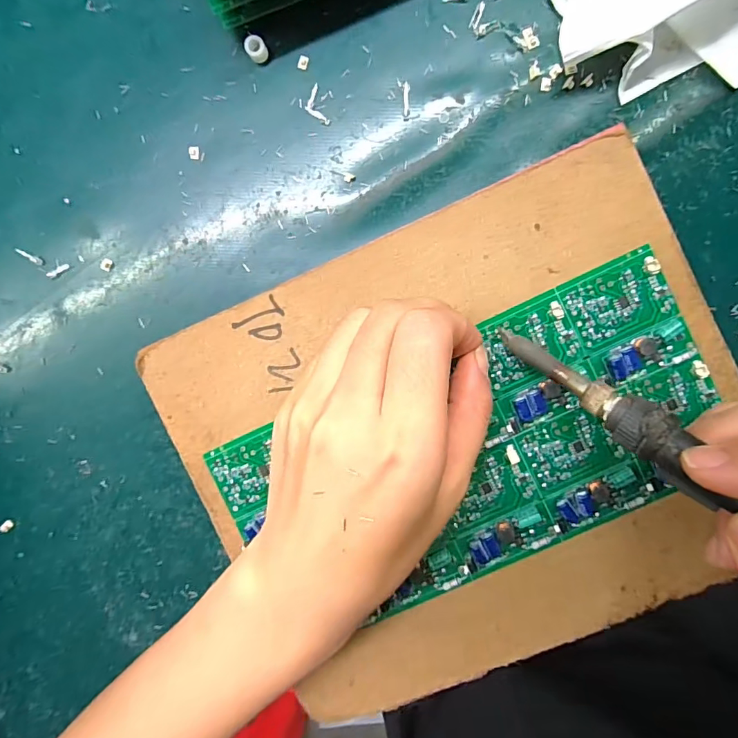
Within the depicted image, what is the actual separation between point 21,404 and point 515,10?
331mm

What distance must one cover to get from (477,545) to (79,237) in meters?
0.25

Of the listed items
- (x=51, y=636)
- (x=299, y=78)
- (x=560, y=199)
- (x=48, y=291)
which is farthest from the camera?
(x=51, y=636)

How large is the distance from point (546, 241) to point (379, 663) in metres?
0.22

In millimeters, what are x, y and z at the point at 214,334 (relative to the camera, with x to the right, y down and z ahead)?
(-74, -18, 227)

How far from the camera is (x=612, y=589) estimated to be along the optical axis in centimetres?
21.3

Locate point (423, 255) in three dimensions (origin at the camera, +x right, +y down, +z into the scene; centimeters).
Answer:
(2.6, -5.4, 20.8)

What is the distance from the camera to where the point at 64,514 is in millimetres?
270

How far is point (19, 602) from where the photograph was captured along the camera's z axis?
0.918 feet

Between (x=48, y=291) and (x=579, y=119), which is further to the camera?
(x=48, y=291)

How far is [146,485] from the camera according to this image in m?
0.26

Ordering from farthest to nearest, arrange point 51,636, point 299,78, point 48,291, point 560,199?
point 51,636 → point 48,291 → point 299,78 → point 560,199

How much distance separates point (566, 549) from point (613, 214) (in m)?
0.16

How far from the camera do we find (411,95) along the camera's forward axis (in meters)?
0.22

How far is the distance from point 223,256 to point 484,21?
176 millimetres

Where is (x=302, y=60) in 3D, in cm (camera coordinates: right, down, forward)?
(-3.3, -15.5, 22.0)

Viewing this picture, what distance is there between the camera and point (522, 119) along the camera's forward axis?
8.29 inches

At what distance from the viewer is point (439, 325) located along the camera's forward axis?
14.6 centimetres

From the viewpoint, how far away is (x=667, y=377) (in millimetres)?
189

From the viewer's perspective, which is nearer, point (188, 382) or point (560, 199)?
point (560, 199)

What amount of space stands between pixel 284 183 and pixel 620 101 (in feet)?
0.56

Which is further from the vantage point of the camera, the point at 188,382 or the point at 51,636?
the point at 51,636

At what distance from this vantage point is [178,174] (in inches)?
9.28
